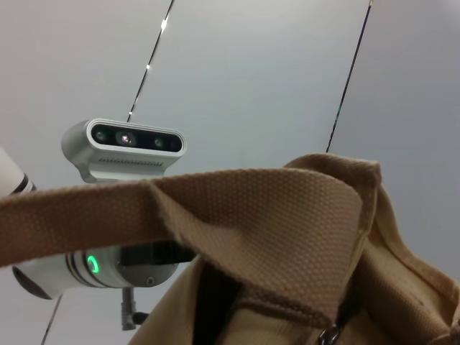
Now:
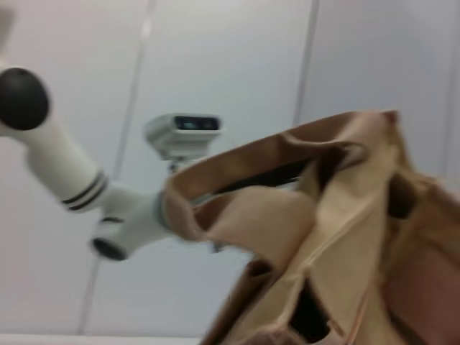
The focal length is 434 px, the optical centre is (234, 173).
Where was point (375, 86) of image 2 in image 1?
[430, 124]
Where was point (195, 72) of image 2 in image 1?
[217, 83]
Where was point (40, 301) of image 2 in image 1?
out of view
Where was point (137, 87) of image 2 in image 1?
[148, 91]
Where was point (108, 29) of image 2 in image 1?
[125, 23]
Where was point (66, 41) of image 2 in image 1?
[75, 30]
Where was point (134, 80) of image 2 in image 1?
[145, 83]
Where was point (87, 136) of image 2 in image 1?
hidden
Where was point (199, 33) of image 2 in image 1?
[229, 39]
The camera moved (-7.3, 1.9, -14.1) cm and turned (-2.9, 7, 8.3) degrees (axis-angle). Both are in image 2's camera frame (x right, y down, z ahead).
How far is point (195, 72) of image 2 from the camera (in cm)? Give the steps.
In image 1: (217, 83)
Lens distortion: small
Without the rotation = (217, 83) rotated by (2.9, -7, -8.3) degrees = (148, 66)
Parallax in x = 148 − 195 = -47 px
Pixels from centre = 148 − 234 = -86 px
Depth = (focal length × move right − pixels from centre × move ahead) ÷ parallax = (434 × (-7.3) − (-86) × (-14.1)) ÷ (-47) = (-3168.2 − 1212.6) ÷ (-47) = -4380.8 ÷ (-47) = 93.2 cm
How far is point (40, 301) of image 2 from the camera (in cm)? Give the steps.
In image 1: out of view, so can't triangulate
Estimated depth ≈ 77.1 cm
